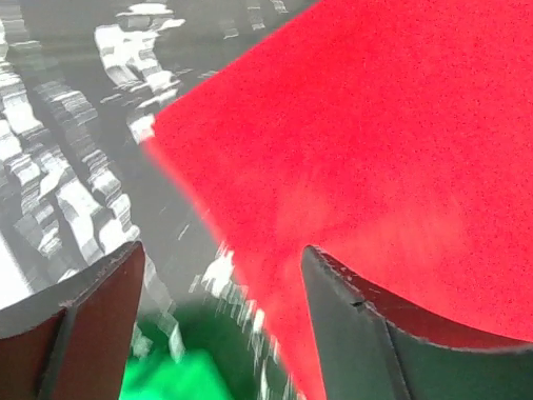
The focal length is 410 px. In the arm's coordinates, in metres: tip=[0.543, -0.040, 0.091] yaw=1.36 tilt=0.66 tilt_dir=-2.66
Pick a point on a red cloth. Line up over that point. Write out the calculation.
Red cloth: pixel (387, 135)
Spot straight below the gripper: (296, 183)
Offset right in the picture ≈ 0.042 m
Offset up in the picture ≈ 0.032 m
Picture right, in the arm's axes = (cos(yaw), sin(yaw)) = (cos(1.36), sin(1.36)) = (0.209, 0.978)
Picture up, in the arm's axes = (-sin(yaw), cos(yaw)) = (-0.978, 0.209)
Move = offset right × picture right + offset up × picture up = 0.042 × (0.209, 0.978) + 0.032 × (-0.978, 0.209) = (-0.023, 0.048) m
New position = tip + move = (0.543, -0.040) + (-0.023, 0.048) = (0.520, 0.008) m
Length of the move = √((-0.023)² + 0.048²) = 0.053 m
Lined up before moving (within 0.02 m)? 0.053 ≥ 0.02, so no
